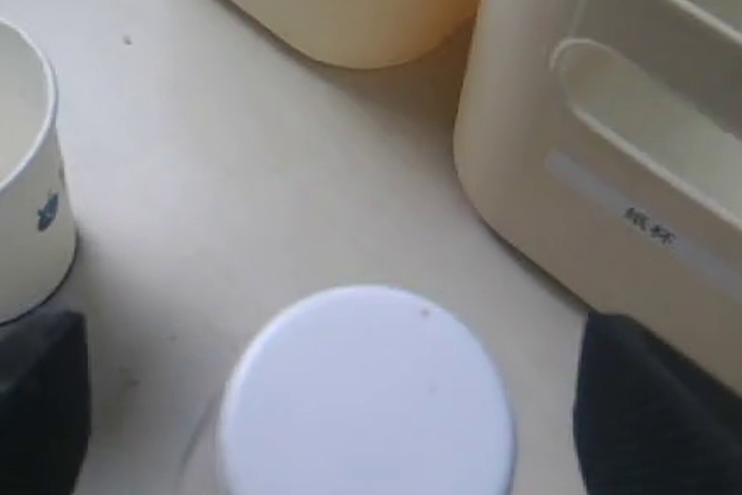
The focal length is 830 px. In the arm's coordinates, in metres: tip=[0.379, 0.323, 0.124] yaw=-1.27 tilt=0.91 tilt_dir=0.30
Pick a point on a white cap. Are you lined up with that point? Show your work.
White cap: at (365, 438)
Where the gripper would land if it went straight down: (338, 368)
Offset right in the image ~ 0.003 m
Offset up in the image ~ -0.013 m
Image right, in the arm's axes = (cos(yaw), sin(yaw)) = (cos(-1.27), sin(-1.27)) = (0.296, -0.955)
Image up, in the arm's axes = (-sin(yaw), cos(yaw)) = (0.955, 0.296)
Move = offset right * image right + offset up * image up = 0.003 * (0.296, -0.955) + (-0.013) * (0.955, 0.296) = (-0.012, -0.007) m
Target = tip + move = (0.379, 0.323) + (-0.012, -0.007) = (0.367, 0.316) m
Length of the move = sqrt((-0.012)**2 + (-0.007)**2) = 0.014 m
Lined up (within 0.02 m)? 0.014 < 0.02, so yes
